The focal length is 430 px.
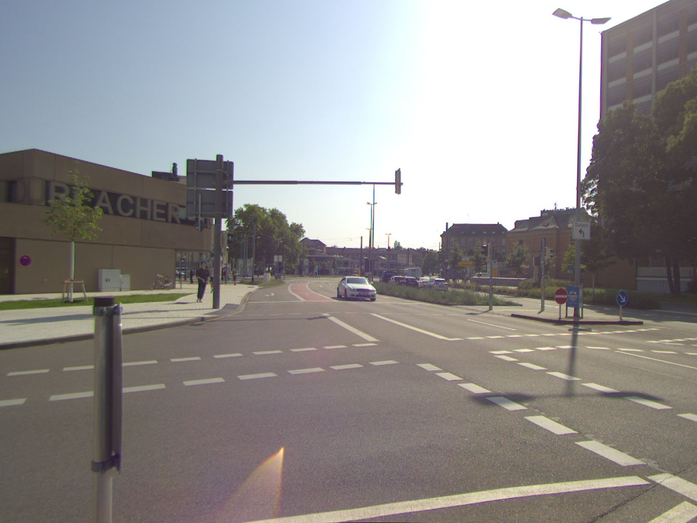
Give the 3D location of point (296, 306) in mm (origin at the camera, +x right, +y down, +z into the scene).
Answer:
(-2081, 1756, 17622)

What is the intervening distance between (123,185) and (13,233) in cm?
694

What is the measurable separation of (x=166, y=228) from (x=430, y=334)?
2672 cm

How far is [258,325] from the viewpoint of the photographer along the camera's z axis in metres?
11.4

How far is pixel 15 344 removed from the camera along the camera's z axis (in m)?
8.70

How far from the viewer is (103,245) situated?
27832 mm

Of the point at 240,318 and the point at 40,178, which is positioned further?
the point at 40,178

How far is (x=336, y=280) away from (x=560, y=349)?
66.7ft

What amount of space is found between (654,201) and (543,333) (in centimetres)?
2595

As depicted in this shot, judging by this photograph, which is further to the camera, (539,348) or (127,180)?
(127,180)

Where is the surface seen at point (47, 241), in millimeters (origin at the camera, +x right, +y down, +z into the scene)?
(-16601, -1072, 24971)

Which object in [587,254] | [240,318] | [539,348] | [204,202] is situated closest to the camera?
[539,348]

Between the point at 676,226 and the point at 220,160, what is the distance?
30511mm

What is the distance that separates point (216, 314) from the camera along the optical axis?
14483mm

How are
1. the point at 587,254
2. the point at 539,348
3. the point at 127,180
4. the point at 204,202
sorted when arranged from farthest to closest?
1. the point at 587,254
2. the point at 127,180
3. the point at 204,202
4. the point at 539,348

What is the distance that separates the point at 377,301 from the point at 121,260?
17.7 metres

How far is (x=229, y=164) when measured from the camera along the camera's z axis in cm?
1877

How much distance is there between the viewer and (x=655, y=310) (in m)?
22.5

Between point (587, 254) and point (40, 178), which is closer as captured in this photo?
point (40, 178)

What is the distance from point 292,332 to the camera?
1005cm

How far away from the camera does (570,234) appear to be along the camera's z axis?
17.2 meters

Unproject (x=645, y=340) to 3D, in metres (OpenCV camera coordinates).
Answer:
(7.40, 1.88, 10.19)

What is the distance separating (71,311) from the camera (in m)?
14.5
